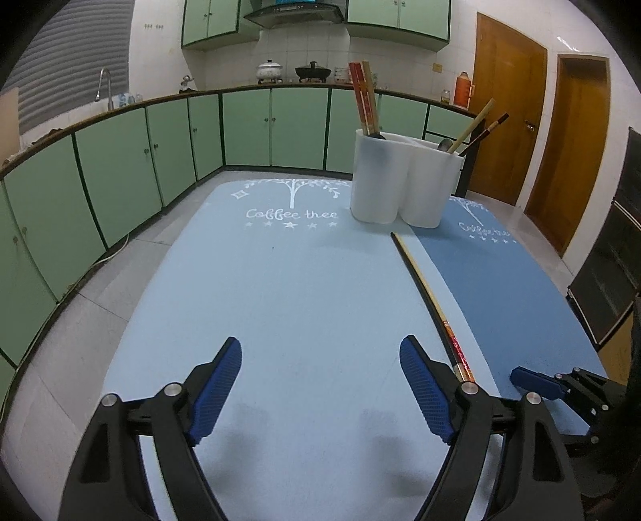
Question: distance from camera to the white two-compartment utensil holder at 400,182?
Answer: roughly 30 centimetres

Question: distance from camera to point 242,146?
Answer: roughly 184 centimetres

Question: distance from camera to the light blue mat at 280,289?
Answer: roughly 23 centimetres

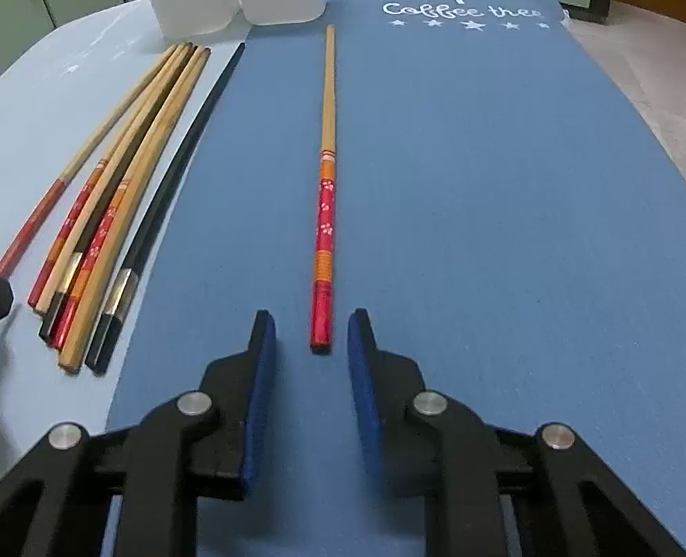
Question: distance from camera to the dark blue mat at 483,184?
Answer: roughly 16 centimetres

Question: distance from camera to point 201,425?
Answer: roughly 7 centimetres

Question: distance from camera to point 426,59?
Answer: roughly 23 centimetres

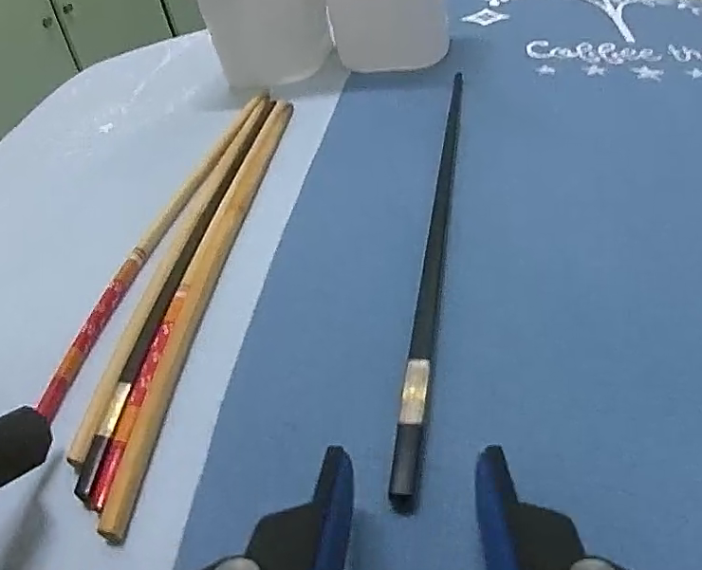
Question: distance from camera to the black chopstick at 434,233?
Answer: roughly 20 centimetres

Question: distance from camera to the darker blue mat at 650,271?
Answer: roughly 17 centimetres

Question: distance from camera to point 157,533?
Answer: roughly 14 centimetres

